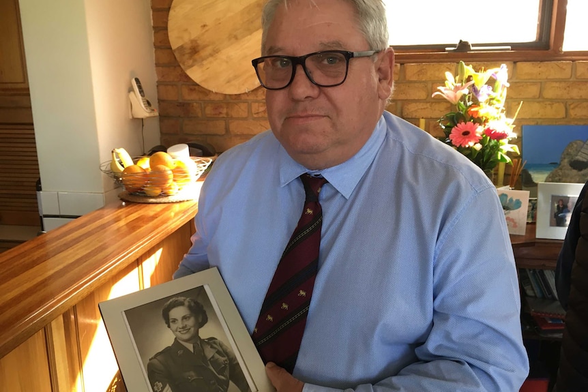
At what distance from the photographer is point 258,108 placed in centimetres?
213

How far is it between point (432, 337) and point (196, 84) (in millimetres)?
1716

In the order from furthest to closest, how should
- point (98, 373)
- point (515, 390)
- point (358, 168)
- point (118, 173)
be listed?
point (118, 173)
point (98, 373)
point (358, 168)
point (515, 390)

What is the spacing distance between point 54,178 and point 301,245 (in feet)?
4.23

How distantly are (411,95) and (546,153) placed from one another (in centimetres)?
59

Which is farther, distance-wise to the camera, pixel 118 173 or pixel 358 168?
pixel 118 173

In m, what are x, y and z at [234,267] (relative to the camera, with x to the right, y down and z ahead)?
(-0.13, 0.15, 0.98)

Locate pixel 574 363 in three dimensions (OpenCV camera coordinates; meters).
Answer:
(0.66, 0.39, 1.07)

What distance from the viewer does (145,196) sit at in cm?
165

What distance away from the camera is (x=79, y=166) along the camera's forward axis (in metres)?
1.74

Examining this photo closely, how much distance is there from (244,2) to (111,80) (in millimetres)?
678

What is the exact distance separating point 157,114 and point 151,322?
4.63ft

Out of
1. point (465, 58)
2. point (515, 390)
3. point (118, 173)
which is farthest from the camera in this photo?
point (465, 58)

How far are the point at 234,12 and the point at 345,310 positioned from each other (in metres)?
1.62

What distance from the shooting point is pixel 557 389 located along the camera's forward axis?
1.17 meters

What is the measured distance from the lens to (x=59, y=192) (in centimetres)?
177

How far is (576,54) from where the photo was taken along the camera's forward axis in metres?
1.84

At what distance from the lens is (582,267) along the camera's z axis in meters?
1.04

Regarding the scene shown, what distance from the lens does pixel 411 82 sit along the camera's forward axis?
1979 millimetres

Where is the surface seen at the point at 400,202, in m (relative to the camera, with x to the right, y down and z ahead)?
(0.20, 0.01, 0.87)

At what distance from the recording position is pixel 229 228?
1.02m

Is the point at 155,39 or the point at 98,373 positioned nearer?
the point at 98,373

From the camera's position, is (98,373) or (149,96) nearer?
(98,373)
